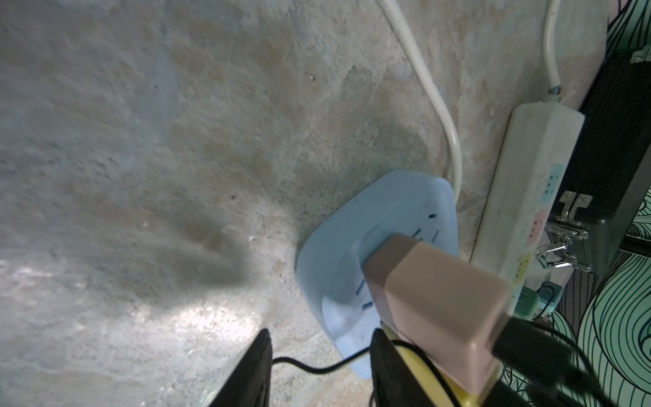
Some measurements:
> Which of these is closer to the viewer: the point at 366,314 or the point at 460,313? Reply in plain English.
The point at 460,313, by the look of it.
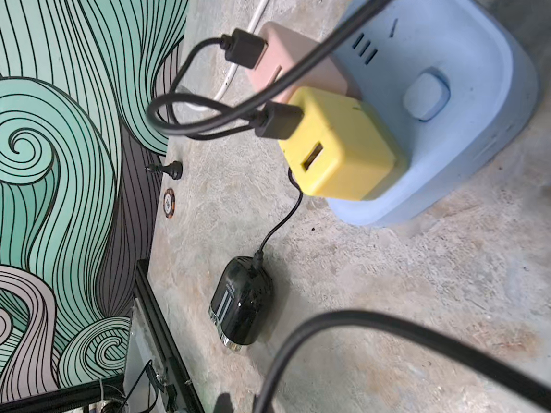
> Which of these is closer to the viewer: the point at 216,160 or the point at 45,247? Reply in plain English.
The point at 216,160, by the look of it.
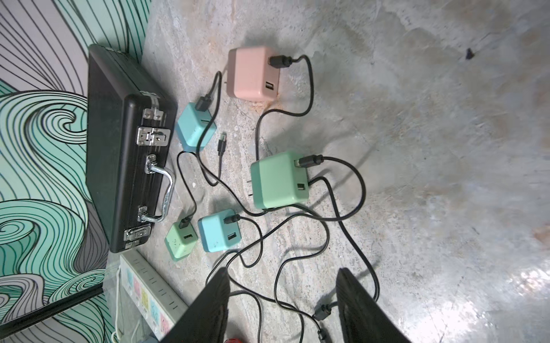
> Which of these is closer to the viewer: the point at 443,138 or the point at 359,145? Reply in plain English.
The point at 443,138, by the look of it.
